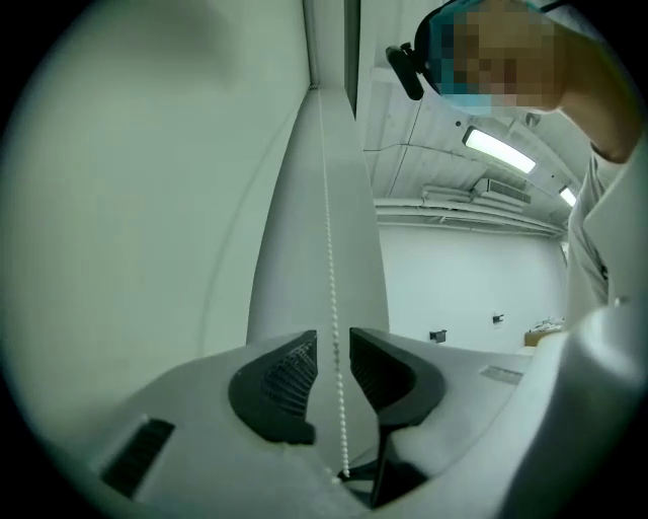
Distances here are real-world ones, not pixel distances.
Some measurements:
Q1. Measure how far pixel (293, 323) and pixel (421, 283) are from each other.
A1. They're about 192.5 cm apart.

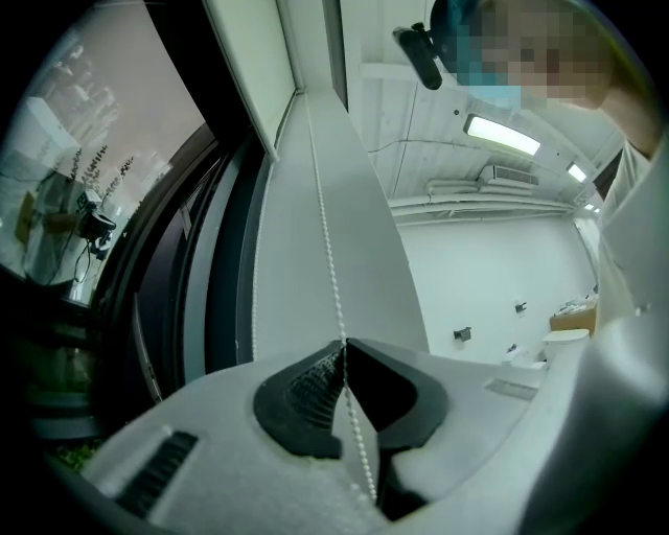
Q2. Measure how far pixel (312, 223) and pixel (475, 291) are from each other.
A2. They're about 221.0 cm apart.

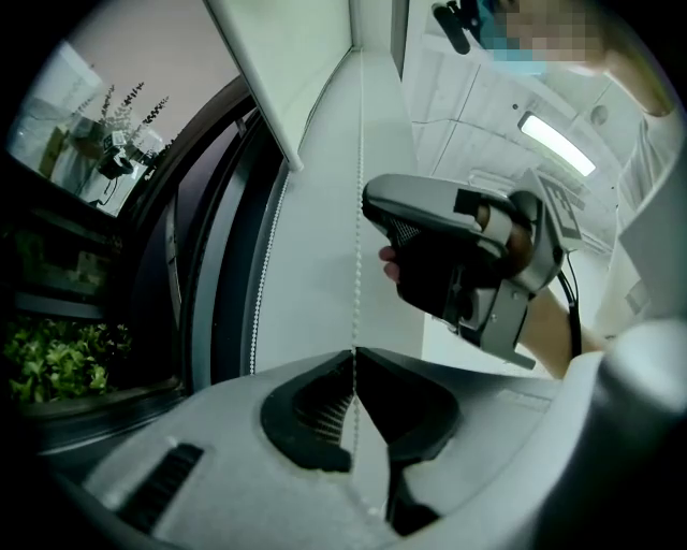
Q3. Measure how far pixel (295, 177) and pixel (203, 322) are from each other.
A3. They're about 25.9 cm apart.

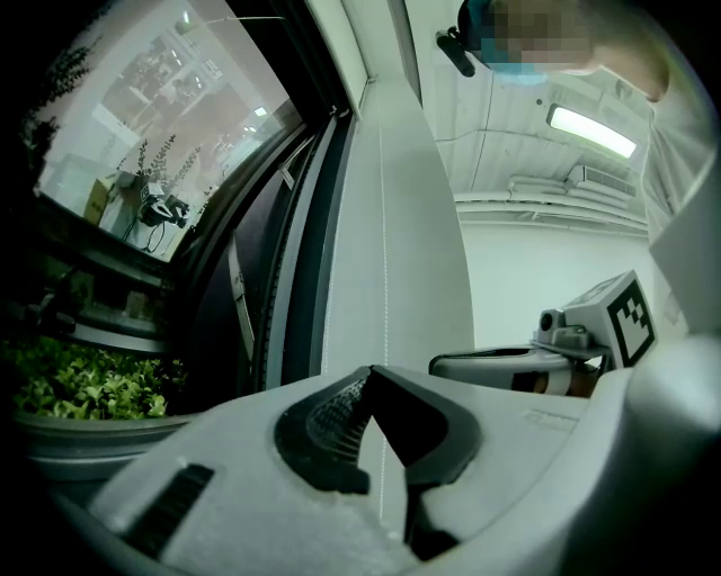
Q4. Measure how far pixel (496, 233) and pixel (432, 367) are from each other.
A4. They're about 219.6 cm apart.

